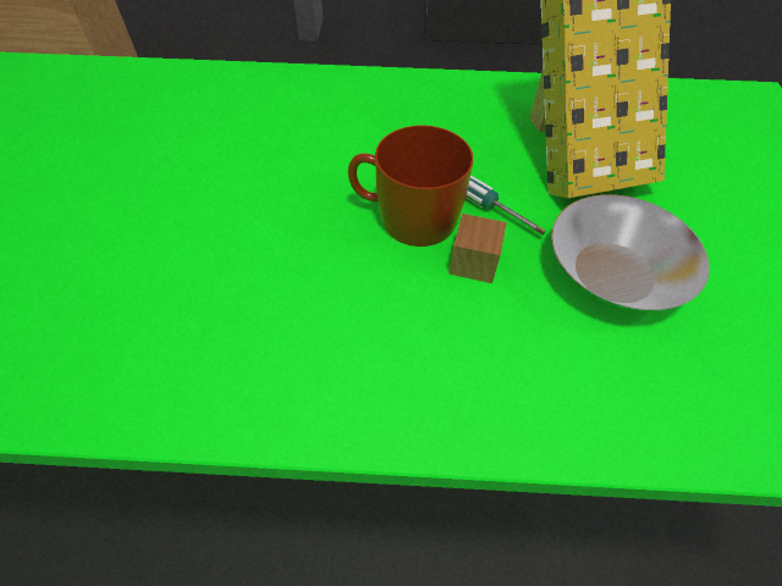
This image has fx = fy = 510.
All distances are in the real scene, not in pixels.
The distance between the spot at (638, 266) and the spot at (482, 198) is 18 cm.
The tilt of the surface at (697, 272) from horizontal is 55°.
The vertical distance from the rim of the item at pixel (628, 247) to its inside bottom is 4 cm.
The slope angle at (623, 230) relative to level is 44°.
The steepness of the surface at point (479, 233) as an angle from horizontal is 0°.
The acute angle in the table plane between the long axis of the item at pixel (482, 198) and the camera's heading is 47°.
